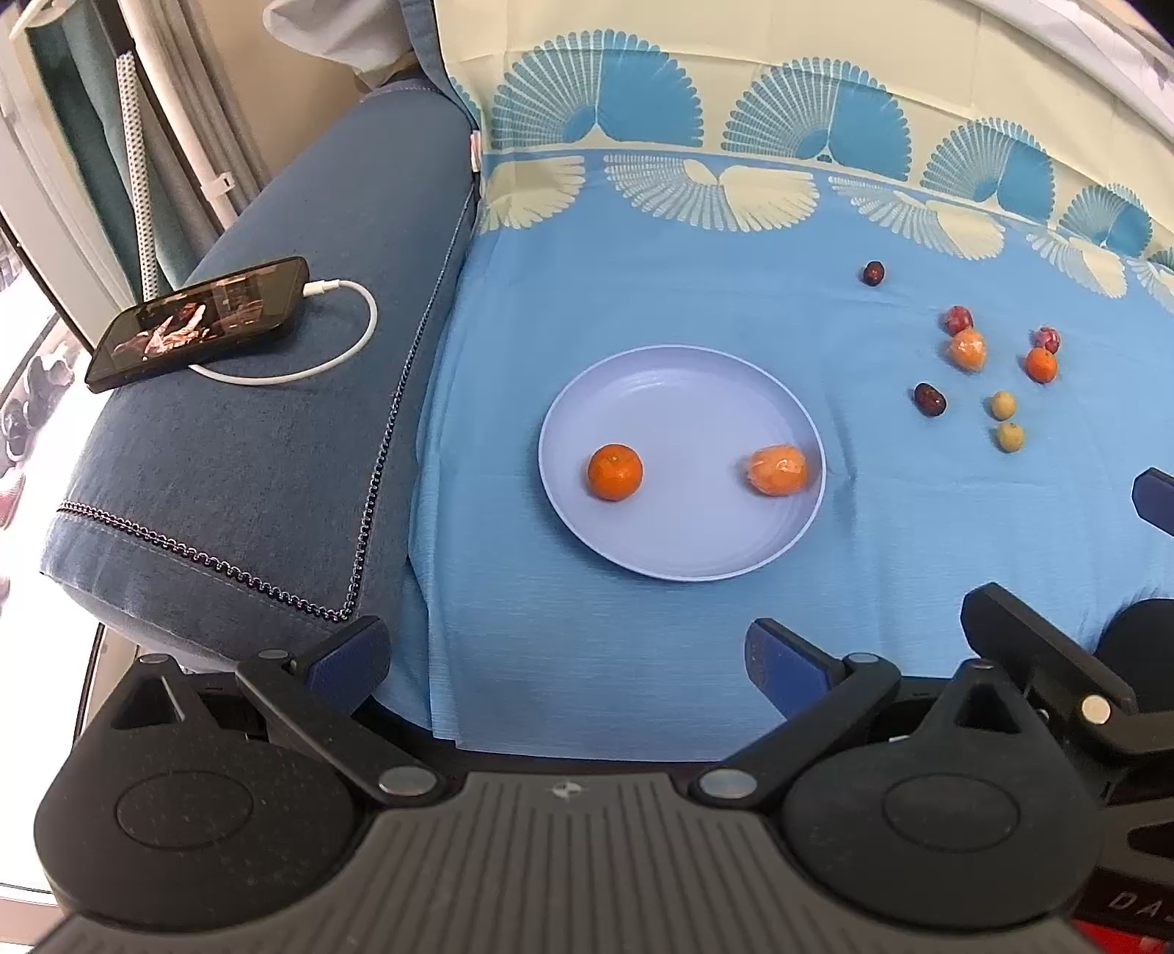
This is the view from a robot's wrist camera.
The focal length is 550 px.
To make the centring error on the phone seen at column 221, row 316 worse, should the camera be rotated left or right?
right

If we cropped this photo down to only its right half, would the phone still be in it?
no

